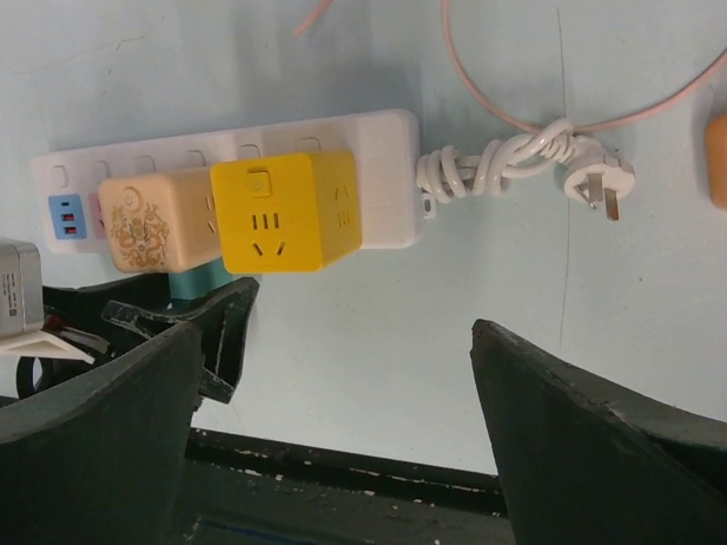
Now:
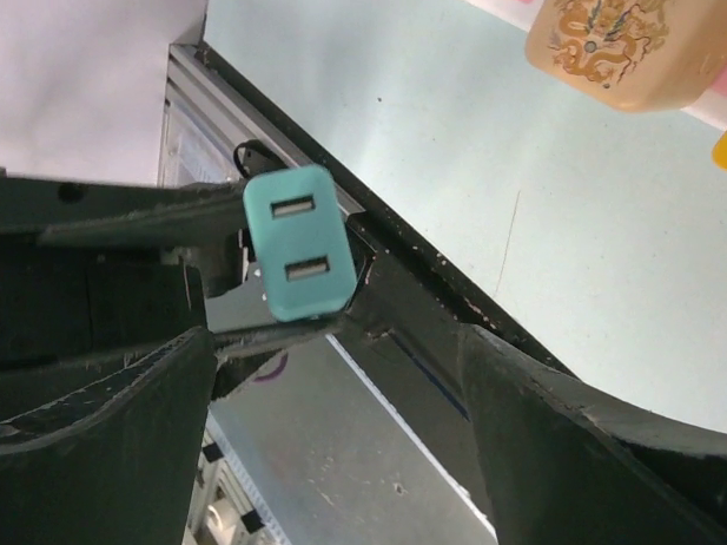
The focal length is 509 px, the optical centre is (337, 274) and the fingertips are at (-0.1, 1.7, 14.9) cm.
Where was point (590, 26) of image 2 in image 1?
[134, 238]
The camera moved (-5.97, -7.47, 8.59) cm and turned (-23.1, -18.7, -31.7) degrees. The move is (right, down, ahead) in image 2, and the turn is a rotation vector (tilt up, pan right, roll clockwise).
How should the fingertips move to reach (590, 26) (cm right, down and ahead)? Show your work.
Same point in image 1: (134, 238)
Lens distortion: small
Corrected for the turn = (134, 238) rotated by (23.1, 18.7, 31.7) degrees = (400, -37)
Disparity in x = 400 - 590 = -190 px
Pixels from centre = 400 - 337 = 63 px
Depth = (focal length × move right - pixels from centre × move ahead) / disparity = (509 × (-5.97) - 63 × 8.59) / (-190) = (-3038.73 - 541.17) / (-190) = -3579.9 / (-190) = 18.8 cm
Right of the camera ≈ 9.5 cm
Down from the camera ≈ -9.3 cm
Offset = (right, down, depth) - fingertips = (9.5, -9.3, 18.8) - (-0.1, 1.7, 14.9) = (9.6, -11.0, 3.9) cm
Would closing now pinch that exact spot? no
